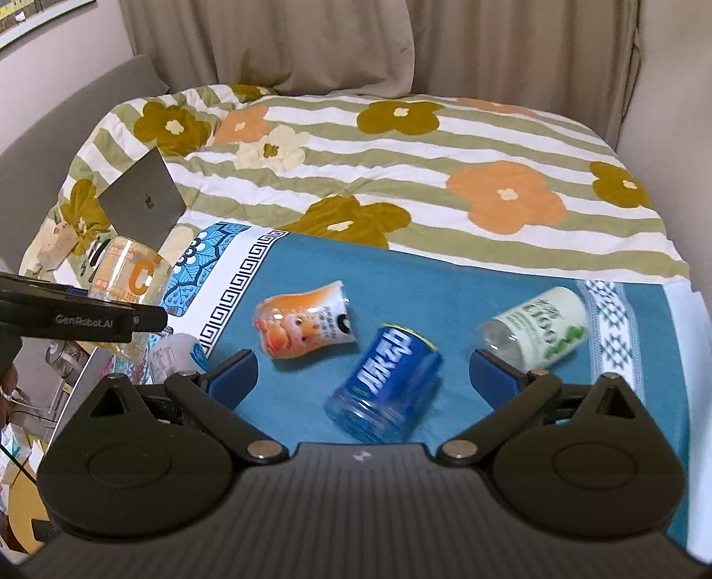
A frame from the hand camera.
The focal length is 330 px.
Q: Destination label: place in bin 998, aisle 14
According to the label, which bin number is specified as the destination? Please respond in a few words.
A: Bin 998
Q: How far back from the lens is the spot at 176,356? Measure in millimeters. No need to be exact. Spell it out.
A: two hundred fifty-four millimetres
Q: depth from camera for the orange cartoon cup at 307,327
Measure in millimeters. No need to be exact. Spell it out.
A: two hundred seventy-five millimetres
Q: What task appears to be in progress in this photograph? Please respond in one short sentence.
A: A gripper appears to be positioned to pick up one of the containers lying on the cloth.
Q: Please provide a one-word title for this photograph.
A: Reaching
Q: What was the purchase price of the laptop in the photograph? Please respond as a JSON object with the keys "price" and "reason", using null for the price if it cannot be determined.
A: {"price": null, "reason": "The purchase price cannot be determined from the photograph."}
